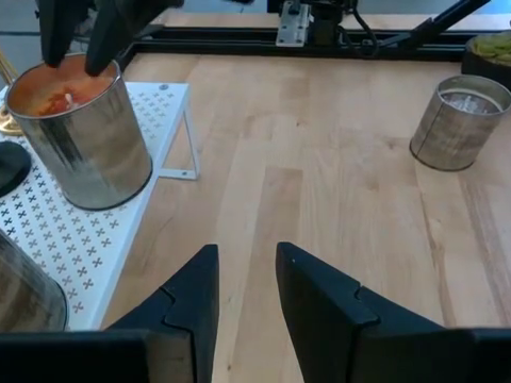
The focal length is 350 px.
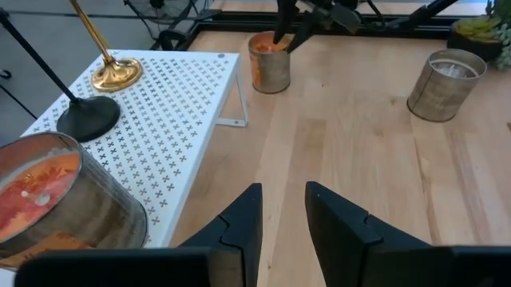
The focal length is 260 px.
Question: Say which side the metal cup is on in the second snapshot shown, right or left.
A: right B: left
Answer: A: right

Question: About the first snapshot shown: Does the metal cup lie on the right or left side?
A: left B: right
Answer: B: right

